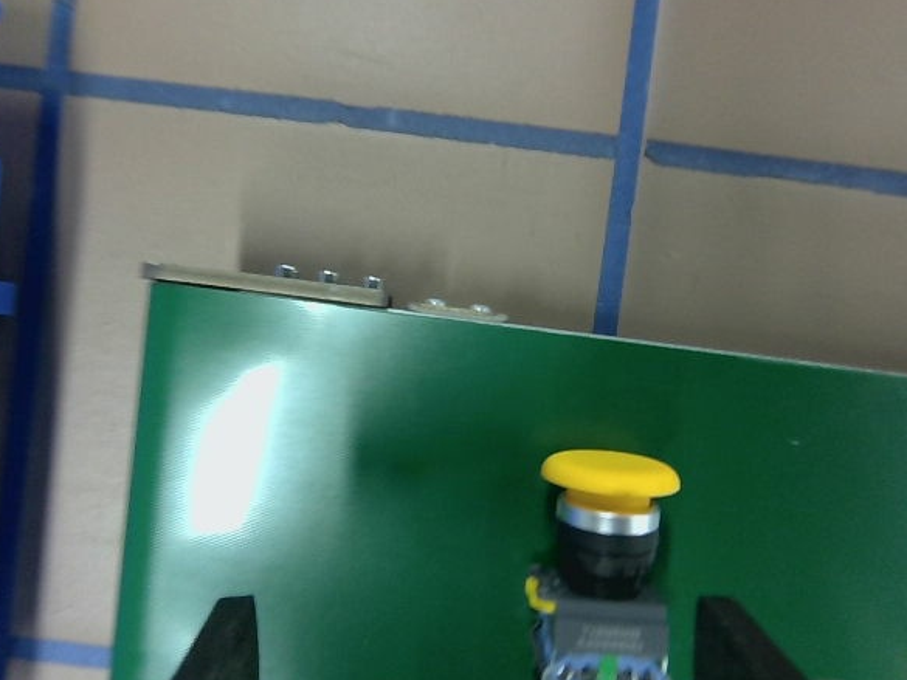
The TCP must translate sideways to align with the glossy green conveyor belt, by 1.7in left.
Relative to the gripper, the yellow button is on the right.
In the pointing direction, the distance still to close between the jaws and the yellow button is 2.7in.
